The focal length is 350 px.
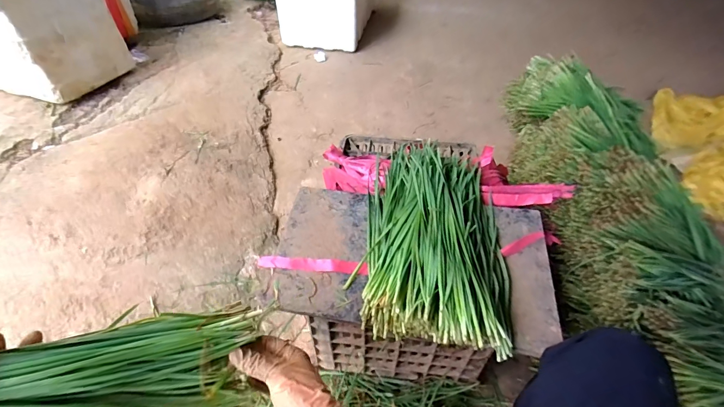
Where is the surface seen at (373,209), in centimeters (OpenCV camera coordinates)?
(2.1, 1.1, 65.9)

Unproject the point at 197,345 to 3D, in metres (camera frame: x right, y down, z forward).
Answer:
(-0.150, 0.130, 0.325)

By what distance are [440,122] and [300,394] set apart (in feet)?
3.956

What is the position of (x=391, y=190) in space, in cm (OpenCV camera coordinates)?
(5.5, -2.4, 67.4)

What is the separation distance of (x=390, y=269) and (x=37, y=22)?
1365 mm

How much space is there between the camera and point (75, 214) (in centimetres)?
92.1

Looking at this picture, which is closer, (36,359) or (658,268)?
(36,359)

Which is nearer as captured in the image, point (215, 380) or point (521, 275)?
point (215, 380)

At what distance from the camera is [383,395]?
2.242ft

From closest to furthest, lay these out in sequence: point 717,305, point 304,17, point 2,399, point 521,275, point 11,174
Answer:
1. point 2,399
2. point 521,275
3. point 717,305
4. point 11,174
5. point 304,17

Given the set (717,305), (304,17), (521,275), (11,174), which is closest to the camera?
(521,275)

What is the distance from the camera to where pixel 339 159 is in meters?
0.761

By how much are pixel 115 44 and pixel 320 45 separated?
83.5 centimetres

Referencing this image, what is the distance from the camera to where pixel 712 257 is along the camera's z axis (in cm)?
66.5

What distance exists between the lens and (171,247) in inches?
34.92

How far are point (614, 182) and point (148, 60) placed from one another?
1681 mm

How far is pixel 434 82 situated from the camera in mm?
1542

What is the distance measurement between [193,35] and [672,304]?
6.482 feet

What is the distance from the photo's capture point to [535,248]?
1.983 feet

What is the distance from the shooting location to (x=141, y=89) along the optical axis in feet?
4.418

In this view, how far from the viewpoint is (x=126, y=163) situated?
1.054 metres

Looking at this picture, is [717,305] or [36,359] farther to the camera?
[717,305]

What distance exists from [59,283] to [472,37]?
6.179ft
